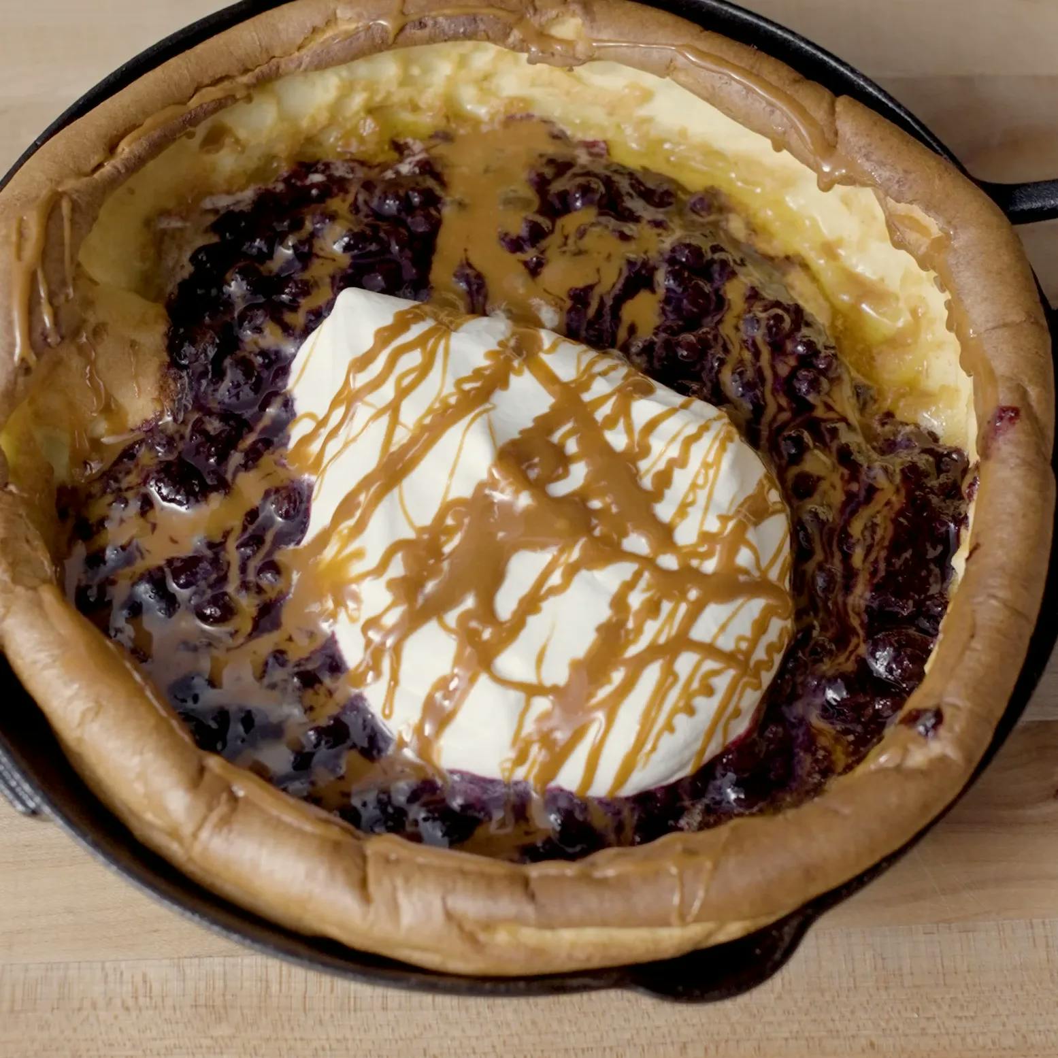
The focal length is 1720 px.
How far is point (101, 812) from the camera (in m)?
0.372
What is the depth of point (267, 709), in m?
0.387
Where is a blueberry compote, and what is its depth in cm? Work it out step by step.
Position in the image: (596, 297)
Edges: (133, 443), (964, 513)
Apparent span = sqrt((964 - 133)^2 + (513 - 443)^2) = 834 px
Actual span ≈ 20.0 cm
Depth = focal length * actual span / apparent span = 1720 * 20.0 / 834 = 41.2 cm
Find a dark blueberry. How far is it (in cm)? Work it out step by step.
Position in the image: (899, 656)
Edges: (867, 653), (924, 659)
Apparent span = sqrt((924 - 867)^2 + (659 - 653)^2) = 57 px
Actual span ≈ 1.4 cm
Depth = focal length * actual span / apparent span = 1720 * 1.4 / 57 = 42.2 cm
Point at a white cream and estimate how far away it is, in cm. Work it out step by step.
Position in the image: (583, 594)
Edges: (308, 341), (739, 734)
Apparent span = sqrt((739 - 308)^2 + (734 - 341)^2) = 583 px
Actual span ≈ 13.2 cm
Depth = focal length * actual span / apparent span = 1720 * 13.2 / 583 = 38.9 cm
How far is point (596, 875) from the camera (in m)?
0.354
